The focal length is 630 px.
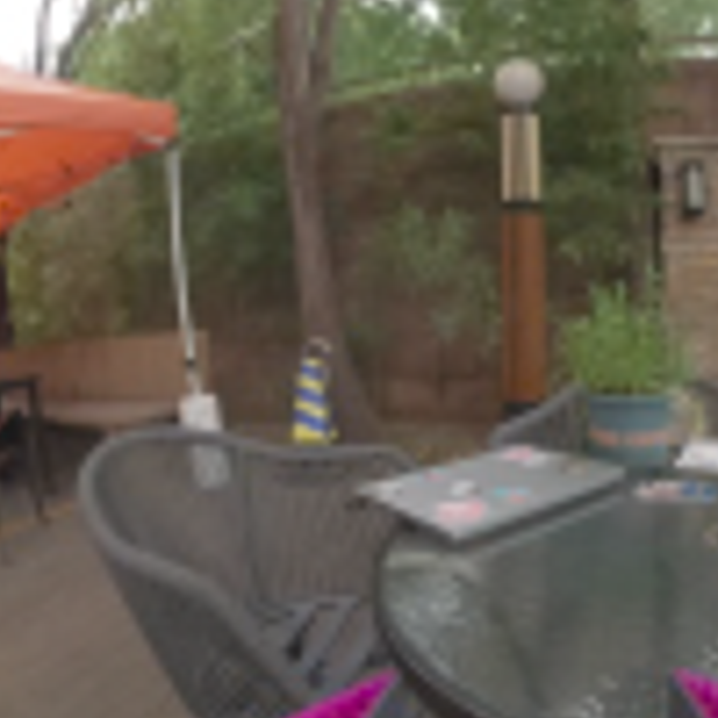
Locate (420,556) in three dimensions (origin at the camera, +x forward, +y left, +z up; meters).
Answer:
(0.668, -0.062, -0.216)

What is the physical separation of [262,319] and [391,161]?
48.74 inches

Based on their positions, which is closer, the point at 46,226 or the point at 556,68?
the point at 556,68

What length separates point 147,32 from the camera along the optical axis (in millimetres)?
4067

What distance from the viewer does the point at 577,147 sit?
307.4 cm

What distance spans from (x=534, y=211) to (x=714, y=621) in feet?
8.244

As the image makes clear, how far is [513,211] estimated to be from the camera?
2741 mm

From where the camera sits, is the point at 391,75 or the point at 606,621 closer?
the point at 606,621

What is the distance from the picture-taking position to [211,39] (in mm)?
3805

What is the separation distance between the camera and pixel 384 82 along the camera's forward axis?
3.565 meters

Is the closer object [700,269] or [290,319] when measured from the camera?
[700,269]

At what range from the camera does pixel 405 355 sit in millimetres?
3693

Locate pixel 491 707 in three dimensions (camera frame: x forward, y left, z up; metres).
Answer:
(0.392, -0.084, -0.248)

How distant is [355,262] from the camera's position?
3.778 m

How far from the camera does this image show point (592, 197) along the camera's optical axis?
3063 mm

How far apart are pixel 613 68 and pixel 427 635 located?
330.5 cm

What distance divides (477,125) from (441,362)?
1371 millimetres
